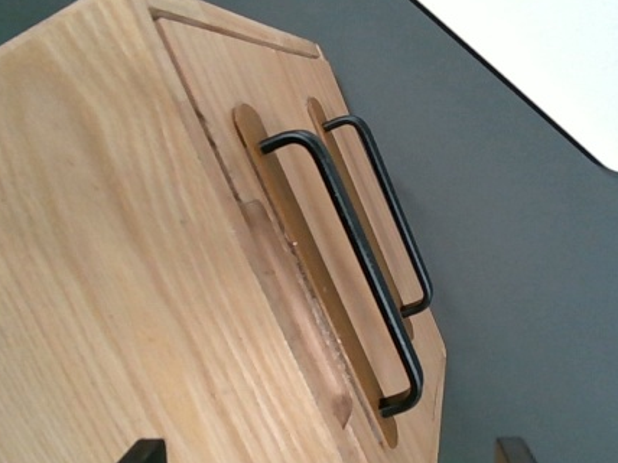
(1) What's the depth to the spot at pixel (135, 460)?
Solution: From the viewpoint of this photo, the spot at pixel (135, 460) is 5.1 inches away.
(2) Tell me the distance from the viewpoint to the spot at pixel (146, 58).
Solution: In camera coordinates, the spot at pixel (146, 58) has a depth of 9.4 inches.
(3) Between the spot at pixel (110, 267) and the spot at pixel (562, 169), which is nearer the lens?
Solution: Out of the spot at pixel (562, 169) and the spot at pixel (110, 267), closest to the camera is the spot at pixel (110, 267).
